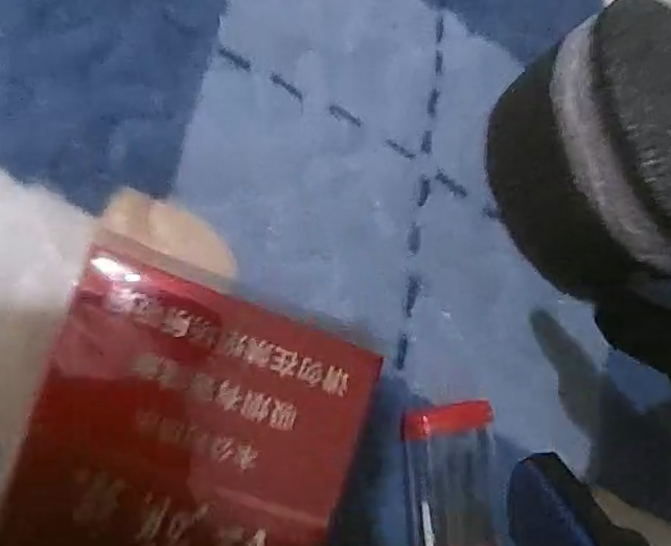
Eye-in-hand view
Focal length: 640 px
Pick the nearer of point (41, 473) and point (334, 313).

Point (41, 473).

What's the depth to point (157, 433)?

9.2 cm.

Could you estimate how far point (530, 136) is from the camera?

14.1 cm.

